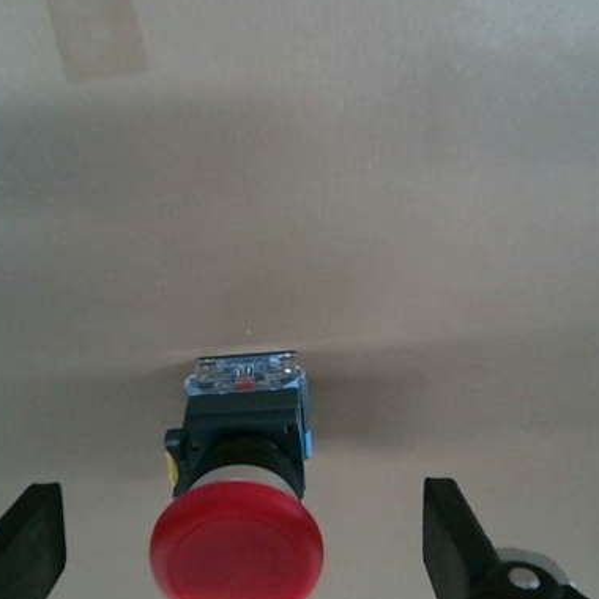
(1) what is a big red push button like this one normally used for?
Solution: stopping a machine in an emergency
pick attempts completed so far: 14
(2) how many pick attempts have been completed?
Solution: 14 pick attempts
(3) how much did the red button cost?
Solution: i can't tell its price from a photo.
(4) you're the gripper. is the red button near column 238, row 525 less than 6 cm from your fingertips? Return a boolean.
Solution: true
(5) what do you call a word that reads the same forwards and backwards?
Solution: it's called a palindrome.
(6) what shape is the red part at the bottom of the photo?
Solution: it's round, like a mushroom cap.
